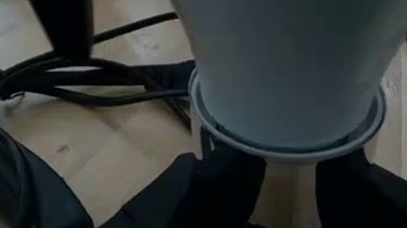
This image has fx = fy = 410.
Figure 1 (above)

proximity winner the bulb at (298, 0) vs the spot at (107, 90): The bulb at (298, 0)
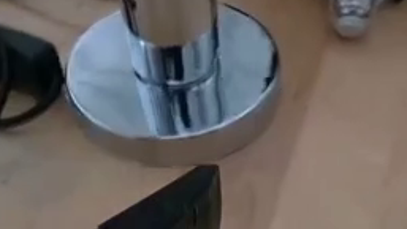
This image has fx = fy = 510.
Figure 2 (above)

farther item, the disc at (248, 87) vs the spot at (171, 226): The disc at (248, 87)
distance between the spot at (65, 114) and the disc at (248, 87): 87 mm
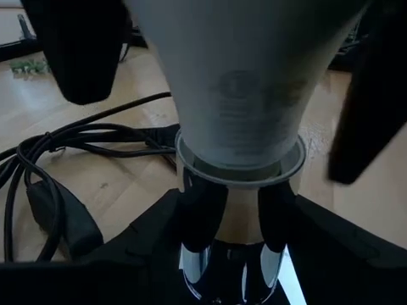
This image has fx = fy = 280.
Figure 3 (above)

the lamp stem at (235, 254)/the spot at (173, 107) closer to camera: The lamp stem at (235, 254)
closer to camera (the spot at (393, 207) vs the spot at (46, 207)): The spot at (46, 207)
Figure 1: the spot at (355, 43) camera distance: 56 mm
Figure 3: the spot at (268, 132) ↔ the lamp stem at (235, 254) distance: 46 mm
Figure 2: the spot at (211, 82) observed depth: 235 mm
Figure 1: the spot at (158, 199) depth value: 80 mm
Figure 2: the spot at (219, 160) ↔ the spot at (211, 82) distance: 35 mm
